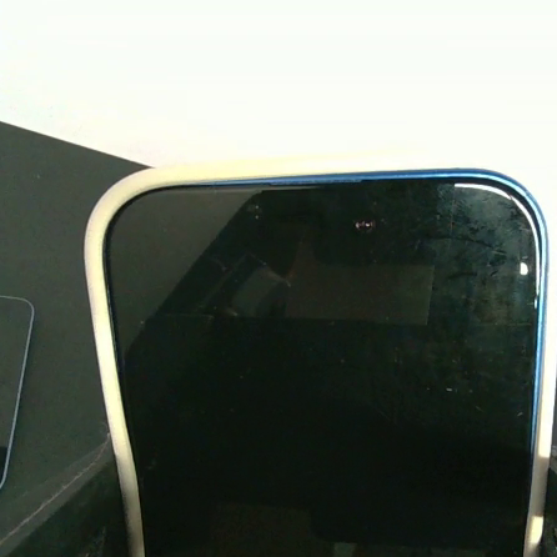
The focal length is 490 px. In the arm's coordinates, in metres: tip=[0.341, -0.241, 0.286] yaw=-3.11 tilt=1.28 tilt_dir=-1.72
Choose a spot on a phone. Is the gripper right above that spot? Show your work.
Phone: at (329, 346)
Spot straight below the gripper: (331, 472)
Offset right in the picture: about -0.014 m
Offset up in the picture: about 0.010 m
Picture right, in the arm's axes = (cos(yaw), sin(yaw)) = (cos(-3.11), sin(-3.11)) = (-1.000, -0.032)
Picture up, in the arm's axes = (-sin(yaw), cos(yaw)) = (0.032, -1.000)
Move = offset right * picture right + offset up * picture up = -0.014 * (-1.000, -0.032) + 0.010 * (0.032, -1.000) = (0.014, -0.010) m
Target = tip + move = (0.341, -0.241) + (0.014, -0.010) = (0.355, -0.251) m
Distance to move = sqrt(0.014^2 + (-0.010)^2) = 0.017 m
Lined up (within 0.02 m)? 0.017 < 0.02, so yes
